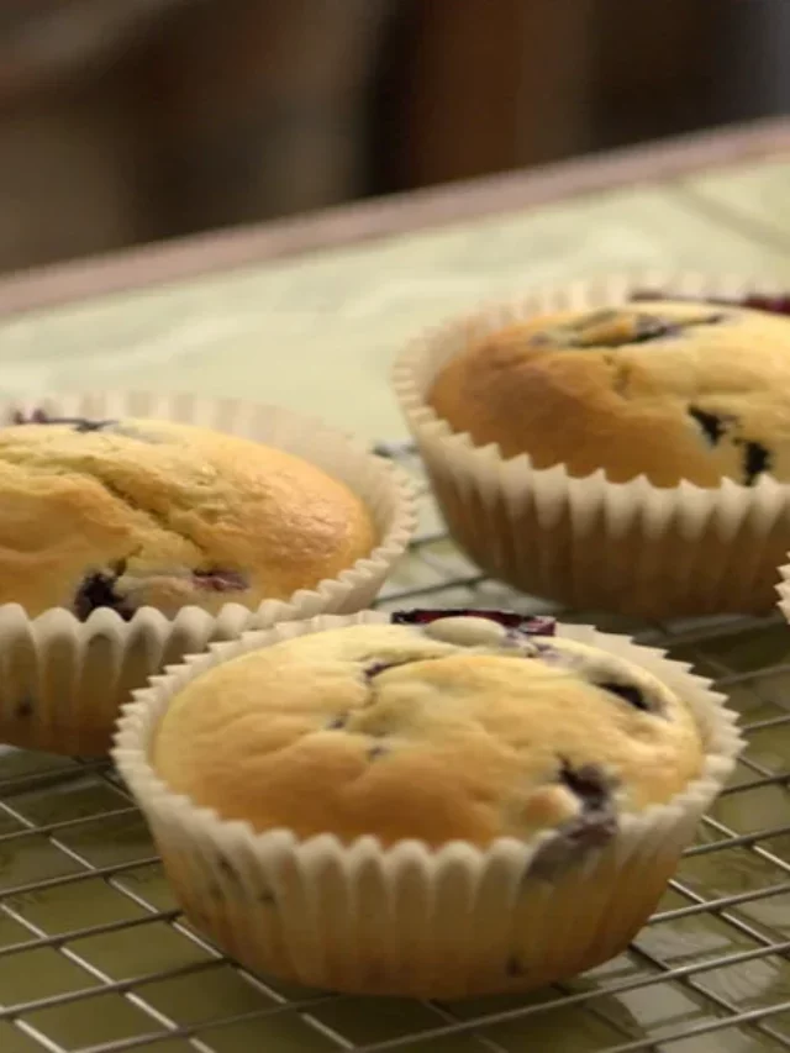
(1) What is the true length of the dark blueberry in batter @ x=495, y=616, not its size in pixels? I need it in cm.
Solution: about 2.1 cm
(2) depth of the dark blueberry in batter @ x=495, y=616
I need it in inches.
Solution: about 14.6 in
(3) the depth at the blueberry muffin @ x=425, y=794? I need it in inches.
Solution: about 13.0 in
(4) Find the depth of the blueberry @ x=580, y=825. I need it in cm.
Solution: about 33.1 cm
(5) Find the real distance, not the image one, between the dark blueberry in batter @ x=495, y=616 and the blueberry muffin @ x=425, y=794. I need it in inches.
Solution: about 1.8 in
